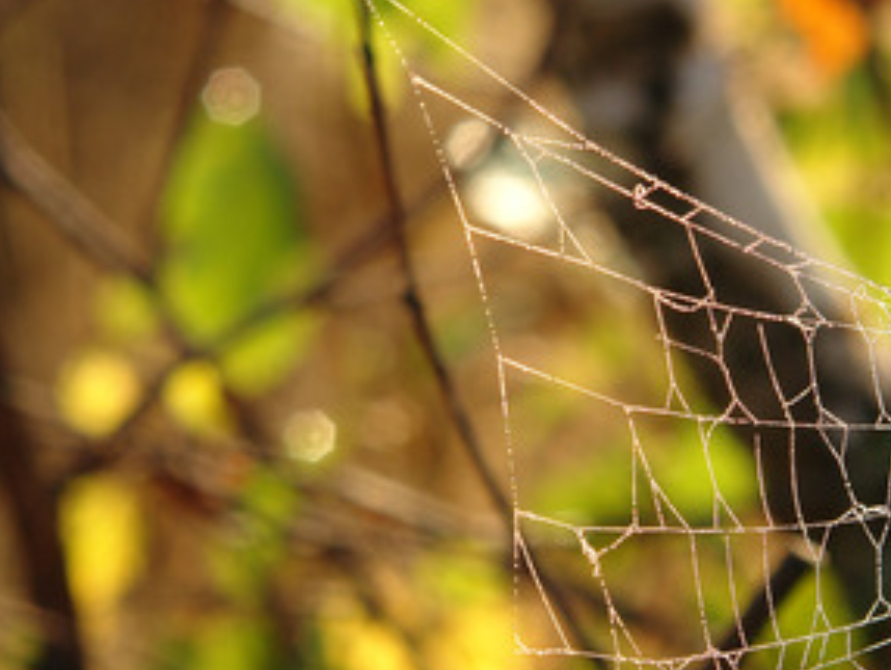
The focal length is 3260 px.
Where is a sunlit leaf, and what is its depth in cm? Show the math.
Position in the image: (235, 247)
Endpoints: (219, 123), (253, 391)
Size in the image = √((253 - 219)² + (391 - 123)²) = 270 px
Real size ≈ 5.0 cm
Distance from the camera = focal length · real size / size in the image = 3260 · 5.0 / 270 = 60.4 cm
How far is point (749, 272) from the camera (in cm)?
48.8
